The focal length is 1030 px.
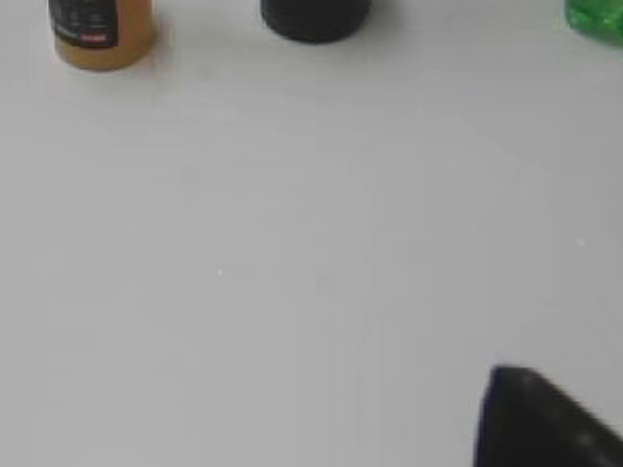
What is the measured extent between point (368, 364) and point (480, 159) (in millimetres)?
132

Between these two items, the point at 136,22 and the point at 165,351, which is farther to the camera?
the point at 136,22

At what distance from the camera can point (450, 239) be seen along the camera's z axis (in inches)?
18.40

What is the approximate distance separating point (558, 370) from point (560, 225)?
0.08 m

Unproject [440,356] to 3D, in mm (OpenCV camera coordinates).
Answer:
(50, 48, 426)

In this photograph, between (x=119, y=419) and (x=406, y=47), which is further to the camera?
(x=406, y=47)

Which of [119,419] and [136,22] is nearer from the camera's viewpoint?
[119,419]

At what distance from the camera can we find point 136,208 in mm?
465

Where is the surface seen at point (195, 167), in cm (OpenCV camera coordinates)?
(-5.4, -3.1, 48.4)

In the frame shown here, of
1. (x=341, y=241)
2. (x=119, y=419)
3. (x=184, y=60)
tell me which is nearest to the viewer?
(x=119, y=419)

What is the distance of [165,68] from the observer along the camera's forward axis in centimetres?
52.9

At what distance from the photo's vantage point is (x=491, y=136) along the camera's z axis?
1.679ft

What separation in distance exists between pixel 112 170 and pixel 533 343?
200 millimetres

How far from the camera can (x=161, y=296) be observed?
17.07 inches

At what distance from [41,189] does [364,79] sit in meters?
0.18

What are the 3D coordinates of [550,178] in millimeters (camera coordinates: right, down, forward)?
(109, -26, 496)

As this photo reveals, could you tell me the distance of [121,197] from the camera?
1.535 feet

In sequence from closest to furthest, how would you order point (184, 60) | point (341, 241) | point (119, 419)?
1. point (119, 419)
2. point (341, 241)
3. point (184, 60)

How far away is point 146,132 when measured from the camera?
1.630 feet

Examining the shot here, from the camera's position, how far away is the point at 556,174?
0.50 metres

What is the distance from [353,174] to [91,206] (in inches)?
4.84

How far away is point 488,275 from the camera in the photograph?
0.46 meters

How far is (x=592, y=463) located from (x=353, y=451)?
0.994 ft
